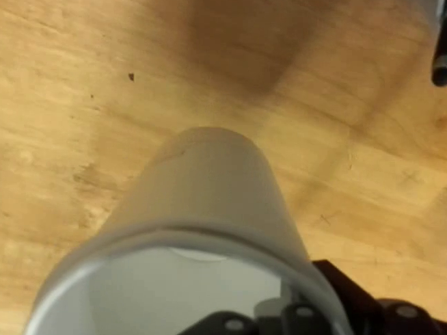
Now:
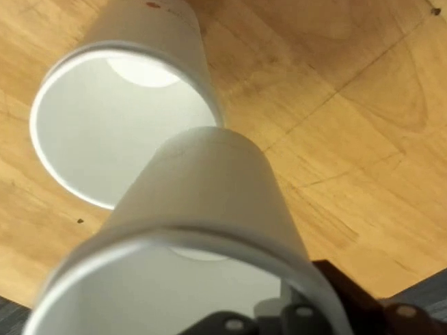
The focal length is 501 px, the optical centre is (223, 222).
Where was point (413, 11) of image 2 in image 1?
out of view
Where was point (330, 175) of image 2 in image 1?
out of view
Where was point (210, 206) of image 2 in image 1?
moved
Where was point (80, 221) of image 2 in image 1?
hidden
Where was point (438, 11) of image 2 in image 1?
out of view
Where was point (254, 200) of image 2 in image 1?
moved
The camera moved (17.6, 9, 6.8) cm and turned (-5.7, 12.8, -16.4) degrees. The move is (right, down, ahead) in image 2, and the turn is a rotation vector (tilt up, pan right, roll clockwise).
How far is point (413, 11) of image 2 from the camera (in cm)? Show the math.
In image 1: out of view, so can't triangulate
Depth by eye ~ 30.5 cm
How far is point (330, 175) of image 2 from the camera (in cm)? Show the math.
In image 1: out of view, so can't triangulate
Depth by eye ~ 39.8 cm
